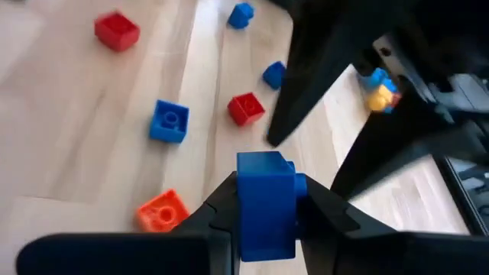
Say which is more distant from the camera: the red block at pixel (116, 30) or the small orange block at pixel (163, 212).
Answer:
The red block.
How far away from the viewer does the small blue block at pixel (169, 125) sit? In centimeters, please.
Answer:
23.1 cm.
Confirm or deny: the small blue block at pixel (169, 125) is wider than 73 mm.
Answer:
No.
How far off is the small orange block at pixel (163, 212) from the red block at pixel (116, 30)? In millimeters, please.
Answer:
194 mm.
